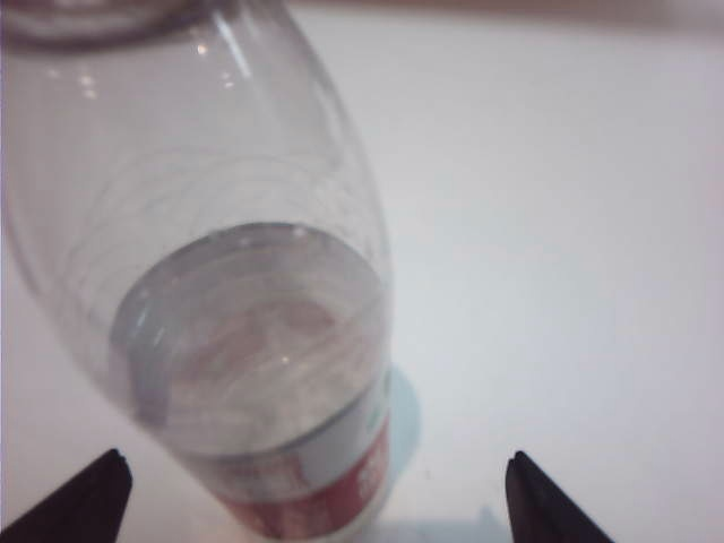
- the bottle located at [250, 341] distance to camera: 26.7 cm
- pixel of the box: box not found
